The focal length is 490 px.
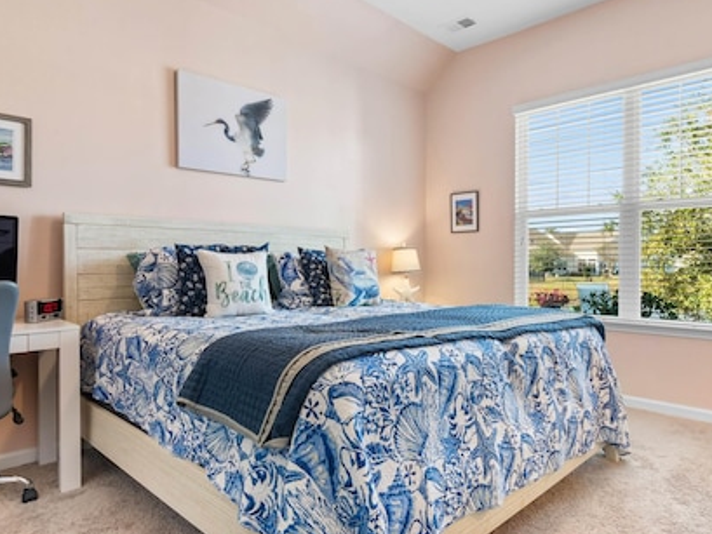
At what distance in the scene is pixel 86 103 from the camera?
2.81 meters

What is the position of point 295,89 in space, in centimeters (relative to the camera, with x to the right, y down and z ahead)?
(-46, -136, 377)

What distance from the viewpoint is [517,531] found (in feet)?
6.11

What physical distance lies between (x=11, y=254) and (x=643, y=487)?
3.19 meters

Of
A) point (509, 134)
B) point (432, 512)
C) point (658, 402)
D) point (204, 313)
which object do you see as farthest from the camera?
point (509, 134)

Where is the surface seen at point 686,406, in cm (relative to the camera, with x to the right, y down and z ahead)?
(221, 93, 316)

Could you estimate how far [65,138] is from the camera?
274 cm

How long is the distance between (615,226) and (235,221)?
276cm

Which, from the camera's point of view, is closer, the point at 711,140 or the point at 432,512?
the point at 432,512

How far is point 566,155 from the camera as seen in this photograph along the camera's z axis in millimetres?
3780

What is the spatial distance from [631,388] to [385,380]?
284 cm

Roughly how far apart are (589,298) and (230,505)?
3.10 m

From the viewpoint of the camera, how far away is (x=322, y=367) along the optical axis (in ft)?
4.42

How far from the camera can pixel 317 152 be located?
3.94 m

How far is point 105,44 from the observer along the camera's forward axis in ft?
9.41

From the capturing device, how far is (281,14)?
351 centimetres

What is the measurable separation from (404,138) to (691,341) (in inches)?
112

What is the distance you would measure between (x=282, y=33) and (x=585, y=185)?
2555 millimetres

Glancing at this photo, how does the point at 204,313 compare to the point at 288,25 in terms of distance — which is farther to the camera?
the point at 288,25

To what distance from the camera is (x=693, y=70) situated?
10.1ft

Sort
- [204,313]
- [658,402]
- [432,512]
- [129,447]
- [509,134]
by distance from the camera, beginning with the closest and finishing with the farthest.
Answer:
[432,512] → [129,447] → [204,313] → [658,402] → [509,134]

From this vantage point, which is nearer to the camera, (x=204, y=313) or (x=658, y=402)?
(x=204, y=313)

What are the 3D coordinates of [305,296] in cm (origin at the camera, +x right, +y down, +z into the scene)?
(-31, 18, 311)
